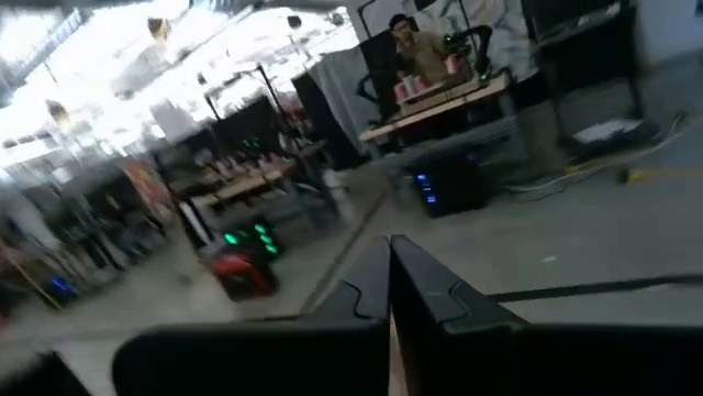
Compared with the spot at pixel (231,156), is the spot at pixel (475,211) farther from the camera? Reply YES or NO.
NO
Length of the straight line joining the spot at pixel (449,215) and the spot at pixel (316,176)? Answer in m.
I get 1.73 meters.
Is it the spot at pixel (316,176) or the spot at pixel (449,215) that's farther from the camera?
I think the spot at pixel (316,176).
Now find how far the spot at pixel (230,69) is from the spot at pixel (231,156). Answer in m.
Close to 1.40 meters.
